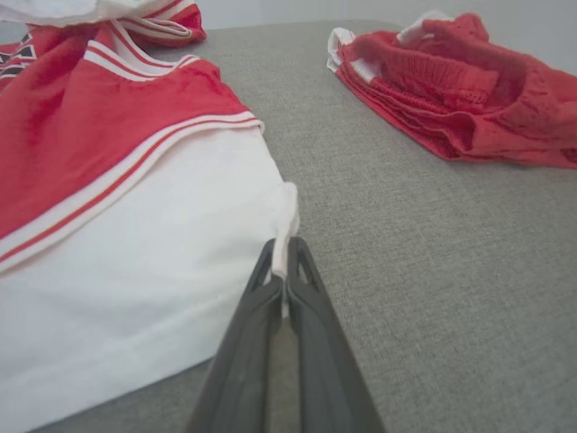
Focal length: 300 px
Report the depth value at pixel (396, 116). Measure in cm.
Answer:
18.8 cm
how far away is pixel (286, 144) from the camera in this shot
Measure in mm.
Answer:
171 mm
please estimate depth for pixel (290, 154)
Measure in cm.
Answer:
16.5 cm
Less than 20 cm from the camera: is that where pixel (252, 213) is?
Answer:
yes
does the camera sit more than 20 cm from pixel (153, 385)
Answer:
no
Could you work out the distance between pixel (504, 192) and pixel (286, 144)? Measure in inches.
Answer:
4.8 in
